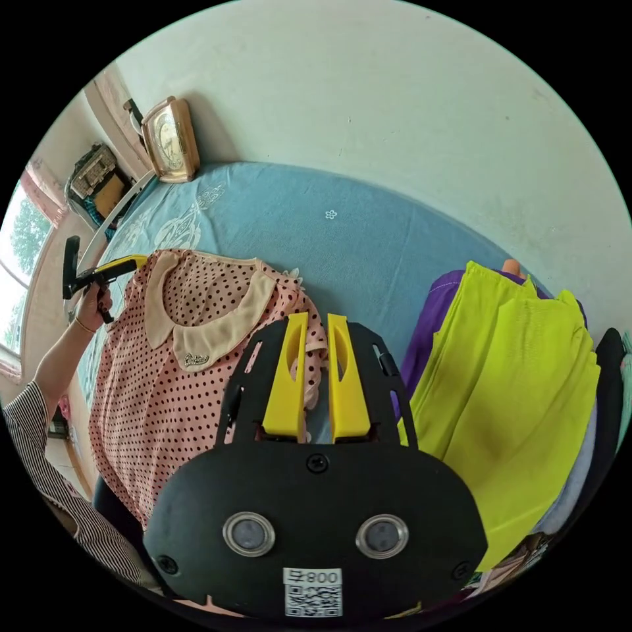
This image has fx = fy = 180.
(1) what is distance of point (173, 268) to the camera
(Unit: centimeters)
Solution: The depth is 37.4 centimetres.
(2) Estimate depth: point (165, 291). (Unit: centimeters)
Solution: About 35.6 centimetres from the camera.
(3) Depth of point (340, 199) from the viewer, in centimeters?
Solution: I'd say 37.8 centimetres.
(4) Range to point (415, 180), in centimeters?
Solution: Somewhere near 32.5 centimetres.
(5) Can you tell how far point (197, 375) is from the camera, in centimeters?
Solution: Around 28.9 centimetres.
(6) How far does the camera sit from point (338, 303), in centimeters?
Solution: It's 30.6 centimetres away.
(7) Compute the norm of the vector from point (390, 293) to point (415, 180). (Unit: centimeters)
Solution: 30.6 centimetres or so.
